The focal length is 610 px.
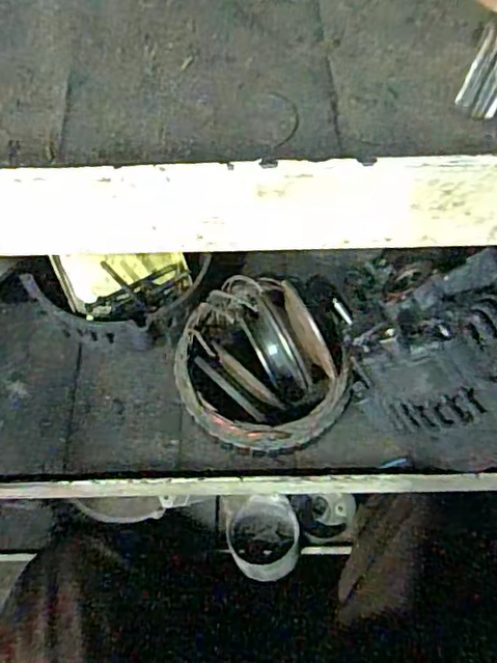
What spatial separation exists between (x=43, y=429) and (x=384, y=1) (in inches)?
15.76

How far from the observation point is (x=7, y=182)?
16.7cm

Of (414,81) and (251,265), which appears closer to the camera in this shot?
(414,81)

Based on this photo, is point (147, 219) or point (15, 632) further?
point (15, 632)

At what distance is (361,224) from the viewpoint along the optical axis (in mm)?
184

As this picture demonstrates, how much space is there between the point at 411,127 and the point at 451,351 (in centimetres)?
18.7

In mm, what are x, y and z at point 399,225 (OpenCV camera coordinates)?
(46, -32, 184)

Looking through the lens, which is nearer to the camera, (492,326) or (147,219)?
(147,219)

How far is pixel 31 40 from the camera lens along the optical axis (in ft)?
0.70

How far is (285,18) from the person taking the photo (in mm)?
216

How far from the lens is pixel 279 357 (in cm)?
44.4

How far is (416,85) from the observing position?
196 mm

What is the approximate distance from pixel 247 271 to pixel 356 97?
0.36m

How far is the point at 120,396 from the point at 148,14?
0.33 m

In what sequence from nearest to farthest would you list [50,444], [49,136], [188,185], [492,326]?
[188,185]
[49,136]
[492,326]
[50,444]

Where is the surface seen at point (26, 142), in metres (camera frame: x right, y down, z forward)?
(-0.069, -0.059, 0.191)

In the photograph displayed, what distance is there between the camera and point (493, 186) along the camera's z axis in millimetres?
168

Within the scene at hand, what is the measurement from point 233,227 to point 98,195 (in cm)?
4.1

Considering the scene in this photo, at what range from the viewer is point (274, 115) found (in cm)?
19.2

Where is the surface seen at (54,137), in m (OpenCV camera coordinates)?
(-0.061, -0.061, 0.191)

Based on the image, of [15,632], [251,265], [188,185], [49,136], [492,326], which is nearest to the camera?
[188,185]

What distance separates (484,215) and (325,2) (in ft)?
0.34

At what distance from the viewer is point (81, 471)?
47.7 cm
